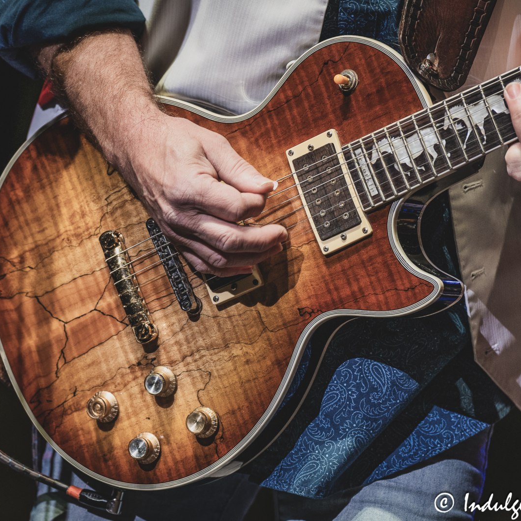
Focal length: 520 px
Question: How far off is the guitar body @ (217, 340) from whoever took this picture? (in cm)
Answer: Approximately 44.4 cm.

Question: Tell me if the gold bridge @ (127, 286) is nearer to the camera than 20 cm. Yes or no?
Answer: no

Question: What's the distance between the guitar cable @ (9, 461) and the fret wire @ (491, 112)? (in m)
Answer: The distance is about 0.527 m.

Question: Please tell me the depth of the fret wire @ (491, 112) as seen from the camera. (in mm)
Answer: 375 mm.

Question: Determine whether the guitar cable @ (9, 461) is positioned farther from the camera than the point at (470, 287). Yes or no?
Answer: yes

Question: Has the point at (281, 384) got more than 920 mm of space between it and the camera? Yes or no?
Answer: no

